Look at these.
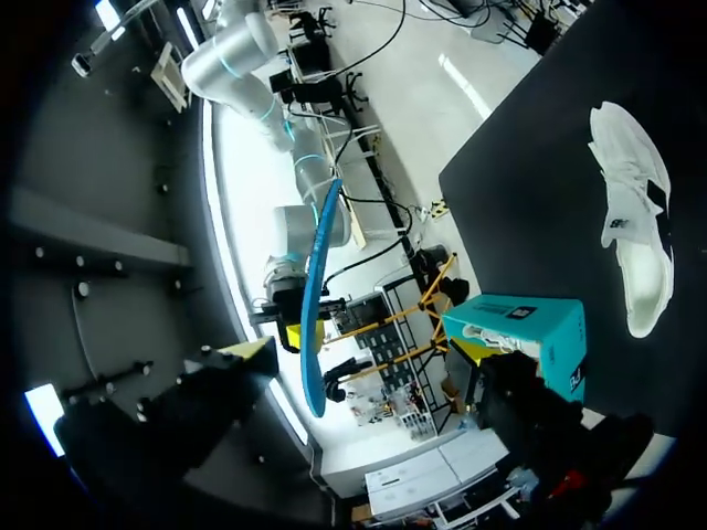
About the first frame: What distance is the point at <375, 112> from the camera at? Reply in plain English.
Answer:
In camera coordinates, the point at <375, 112> has a depth of 2.60 metres.
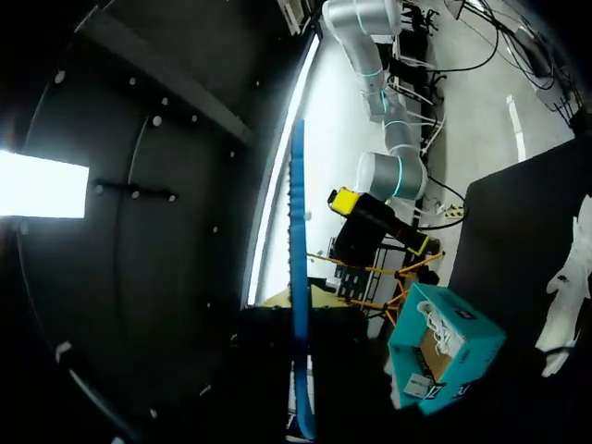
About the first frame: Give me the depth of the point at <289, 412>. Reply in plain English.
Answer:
From where the picture was taken, the point at <289, 412> is about 2.60 metres away.
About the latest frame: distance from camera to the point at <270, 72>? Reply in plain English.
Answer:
The camera is separated from the point at <270, 72> by 3.08 metres.
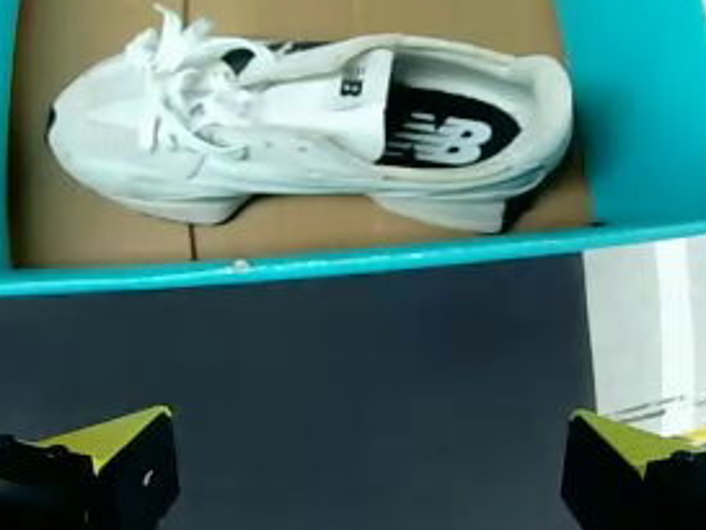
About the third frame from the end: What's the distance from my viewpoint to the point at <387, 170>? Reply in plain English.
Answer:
Along the camera's viewing axis, the point at <387, 170> is 3.08 metres out.
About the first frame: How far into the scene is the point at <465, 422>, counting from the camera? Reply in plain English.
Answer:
From the lens, the point at <465, 422> is about 2.36 metres away.
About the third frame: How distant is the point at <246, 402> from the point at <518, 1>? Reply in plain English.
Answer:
The distance of the point at <518, 1> from the point at <246, 402> is about 0.32 metres.
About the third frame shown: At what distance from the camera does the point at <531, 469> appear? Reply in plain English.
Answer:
The distance between the lens and the point at <531, 469> is 0.34 metres.
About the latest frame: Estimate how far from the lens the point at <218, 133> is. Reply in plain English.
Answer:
The range from the camera to the point at <218, 133> is 0.24 metres.
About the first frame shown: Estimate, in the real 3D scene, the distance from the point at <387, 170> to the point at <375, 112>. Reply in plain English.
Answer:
In the real scene, the point at <387, 170> and the point at <375, 112> are separated by 0.85 metres, point to point.
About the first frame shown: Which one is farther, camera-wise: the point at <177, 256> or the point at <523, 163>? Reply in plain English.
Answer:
Of the point at <177, 256> and the point at <523, 163>, the one sitting further away is the point at <177, 256>.
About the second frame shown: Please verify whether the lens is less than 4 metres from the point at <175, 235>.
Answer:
yes
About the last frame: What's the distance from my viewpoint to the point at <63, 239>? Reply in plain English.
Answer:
The distance from the camera to the point at <63, 239> is 0.33 metres.
